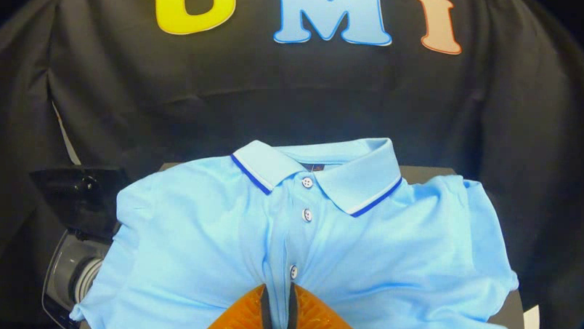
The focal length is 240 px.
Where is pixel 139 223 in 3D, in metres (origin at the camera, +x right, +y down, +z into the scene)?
(-0.139, 0.057, 0.178)

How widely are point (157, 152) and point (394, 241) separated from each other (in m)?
0.88

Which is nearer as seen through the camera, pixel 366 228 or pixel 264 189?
pixel 366 228

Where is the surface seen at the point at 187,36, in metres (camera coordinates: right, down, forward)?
(-0.331, -0.497, 0.618)

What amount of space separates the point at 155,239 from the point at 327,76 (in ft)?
2.29

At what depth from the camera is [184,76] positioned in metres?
0.69

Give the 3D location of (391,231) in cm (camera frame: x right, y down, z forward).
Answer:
(8.1, 5.9, 17.2)

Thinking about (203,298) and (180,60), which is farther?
(180,60)

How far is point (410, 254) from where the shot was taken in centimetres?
15.1

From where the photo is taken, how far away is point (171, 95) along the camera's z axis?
714 millimetres

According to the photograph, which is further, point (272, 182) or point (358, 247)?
point (272, 182)

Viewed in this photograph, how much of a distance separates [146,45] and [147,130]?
0.37 meters

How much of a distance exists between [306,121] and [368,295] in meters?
0.71

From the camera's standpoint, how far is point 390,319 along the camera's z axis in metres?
0.11

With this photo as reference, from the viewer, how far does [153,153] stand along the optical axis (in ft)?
2.64

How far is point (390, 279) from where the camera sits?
0.14 metres

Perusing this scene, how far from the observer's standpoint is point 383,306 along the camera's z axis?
0.12 metres

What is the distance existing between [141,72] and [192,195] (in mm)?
733

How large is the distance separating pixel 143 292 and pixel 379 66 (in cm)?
80.6

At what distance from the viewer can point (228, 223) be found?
0.606ft

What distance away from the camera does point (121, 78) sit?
24.76 inches

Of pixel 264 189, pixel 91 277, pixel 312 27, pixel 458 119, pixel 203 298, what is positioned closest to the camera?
pixel 203 298

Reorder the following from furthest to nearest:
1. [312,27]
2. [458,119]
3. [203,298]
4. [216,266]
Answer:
[458,119]
[312,27]
[216,266]
[203,298]
